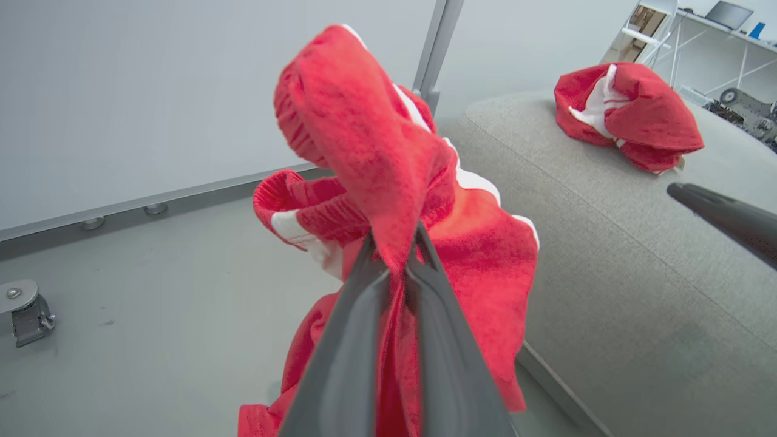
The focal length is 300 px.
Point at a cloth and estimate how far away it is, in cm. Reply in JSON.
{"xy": [621, 110], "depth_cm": 34.0}
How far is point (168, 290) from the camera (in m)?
0.474
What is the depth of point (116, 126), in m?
0.406
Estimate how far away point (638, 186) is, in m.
0.358
